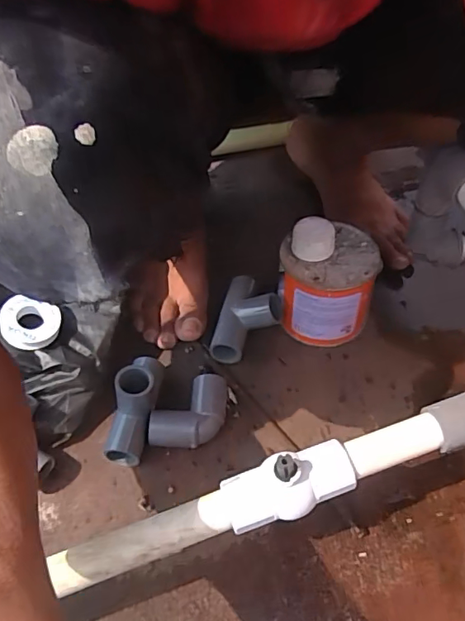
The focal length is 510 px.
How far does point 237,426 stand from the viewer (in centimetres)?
48.8

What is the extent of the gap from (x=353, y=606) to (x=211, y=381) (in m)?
0.221

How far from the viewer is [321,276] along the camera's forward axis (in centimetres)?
49.6

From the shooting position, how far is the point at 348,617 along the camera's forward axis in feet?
1.244

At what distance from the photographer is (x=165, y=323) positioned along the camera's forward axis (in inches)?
21.74

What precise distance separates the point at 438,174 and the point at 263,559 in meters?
0.354

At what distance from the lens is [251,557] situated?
0.407m

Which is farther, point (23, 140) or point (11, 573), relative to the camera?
point (11, 573)

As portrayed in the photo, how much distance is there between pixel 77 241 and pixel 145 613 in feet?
1.017

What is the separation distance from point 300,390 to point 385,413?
8.5 cm

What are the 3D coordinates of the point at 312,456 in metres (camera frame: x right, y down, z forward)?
(0.055, 0.100, 0.348)

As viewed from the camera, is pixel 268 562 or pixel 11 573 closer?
pixel 11 573

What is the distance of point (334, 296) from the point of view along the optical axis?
0.486m

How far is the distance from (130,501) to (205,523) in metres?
0.136

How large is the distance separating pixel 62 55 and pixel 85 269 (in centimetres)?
8.5

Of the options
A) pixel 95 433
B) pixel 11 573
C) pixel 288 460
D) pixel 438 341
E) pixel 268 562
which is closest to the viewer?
pixel 11 573

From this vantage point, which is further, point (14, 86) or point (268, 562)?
point (268, 562)

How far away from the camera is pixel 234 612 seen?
38.3 centimetres

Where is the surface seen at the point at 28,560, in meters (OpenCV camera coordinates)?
(-0.089, 0.109, 0.222)

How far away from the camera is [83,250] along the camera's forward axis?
22.2 cm

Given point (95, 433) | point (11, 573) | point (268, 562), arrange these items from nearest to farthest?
1. point (11, 573)
2. point (268, 562)
3. point (95, 433)

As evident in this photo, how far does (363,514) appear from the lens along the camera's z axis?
0.427 metres

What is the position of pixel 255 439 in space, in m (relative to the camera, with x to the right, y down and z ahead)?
(0.022, 0.122, 0.478)
